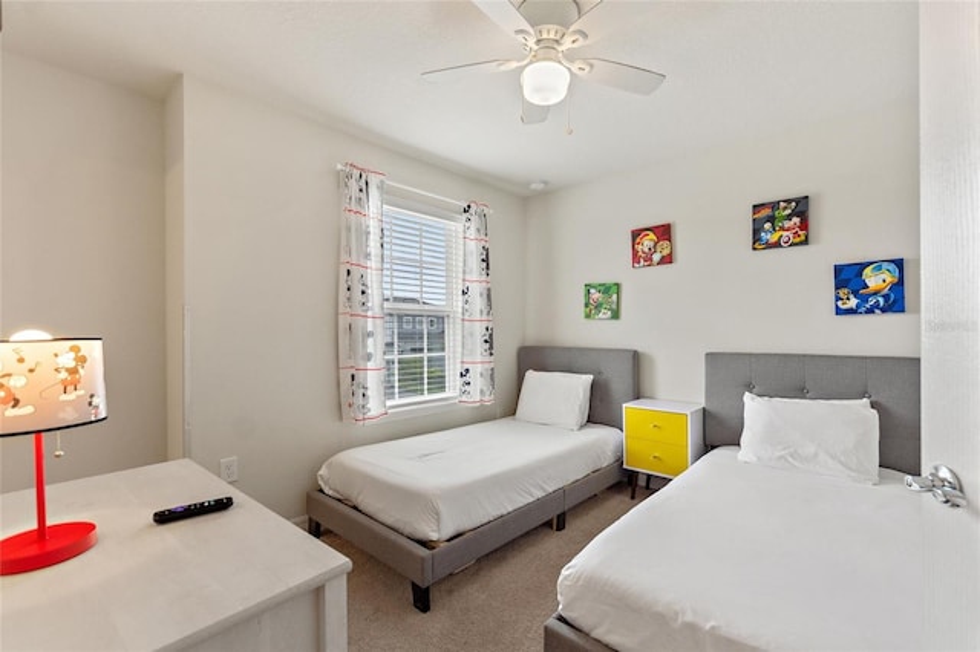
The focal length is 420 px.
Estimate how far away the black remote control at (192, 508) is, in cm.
115.5
